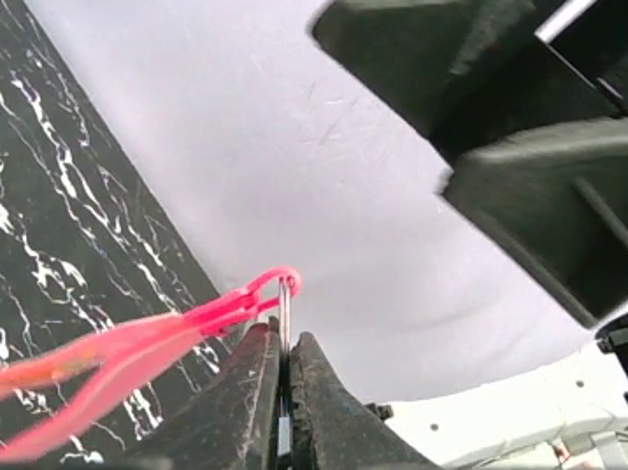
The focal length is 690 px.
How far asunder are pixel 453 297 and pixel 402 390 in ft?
0.485

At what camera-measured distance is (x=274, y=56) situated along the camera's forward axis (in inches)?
27.88

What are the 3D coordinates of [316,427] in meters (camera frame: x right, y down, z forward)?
(0.000, 0.025, 0.088)

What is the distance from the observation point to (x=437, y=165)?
0.753m

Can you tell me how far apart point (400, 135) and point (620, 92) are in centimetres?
53.0

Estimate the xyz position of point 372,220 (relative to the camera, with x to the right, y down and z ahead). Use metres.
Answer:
(0.066, -0.017, 0.782)

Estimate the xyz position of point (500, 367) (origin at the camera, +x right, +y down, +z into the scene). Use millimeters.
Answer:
(233, 166, 863)

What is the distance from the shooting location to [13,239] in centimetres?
46.4

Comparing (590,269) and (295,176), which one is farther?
(295,176)

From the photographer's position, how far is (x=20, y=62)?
0.587 meters

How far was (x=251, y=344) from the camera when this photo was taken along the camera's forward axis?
0.128 metres

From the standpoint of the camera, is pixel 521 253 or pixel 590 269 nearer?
pixel 521 253

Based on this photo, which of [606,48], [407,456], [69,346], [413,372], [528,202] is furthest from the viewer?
[413,372]

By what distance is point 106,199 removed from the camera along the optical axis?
621 millimetres

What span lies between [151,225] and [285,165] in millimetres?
162

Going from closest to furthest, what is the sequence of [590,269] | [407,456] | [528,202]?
[407,456]
[528,202]
[590,269]

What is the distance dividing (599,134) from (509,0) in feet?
0.207

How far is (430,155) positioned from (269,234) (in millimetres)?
200

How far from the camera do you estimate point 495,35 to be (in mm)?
212

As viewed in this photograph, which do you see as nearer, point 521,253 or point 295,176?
point 521,253

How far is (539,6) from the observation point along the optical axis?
21.2 centimetres

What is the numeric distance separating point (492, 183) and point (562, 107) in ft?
0.290

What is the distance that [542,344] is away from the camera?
0.848 m
